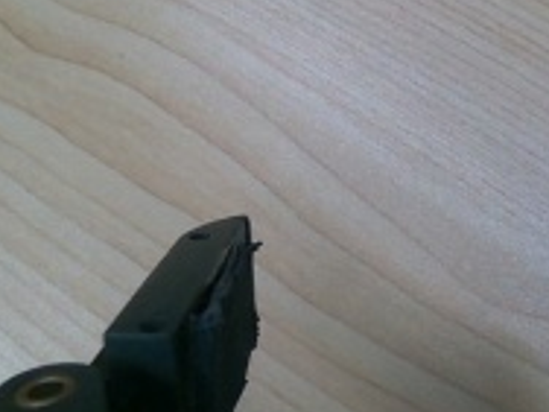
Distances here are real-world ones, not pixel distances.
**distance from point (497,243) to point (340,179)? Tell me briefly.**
Around 3.9 centimeters.

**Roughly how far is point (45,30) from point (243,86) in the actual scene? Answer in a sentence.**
My estimate is 5.7 centimeters.

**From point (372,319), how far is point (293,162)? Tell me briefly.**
4.2 centimeters or so.

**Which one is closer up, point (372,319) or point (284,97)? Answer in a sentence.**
It looks like point (372,319) is nearer.

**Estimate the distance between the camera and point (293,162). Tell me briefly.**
Somewhere near 15.1 centimeters.

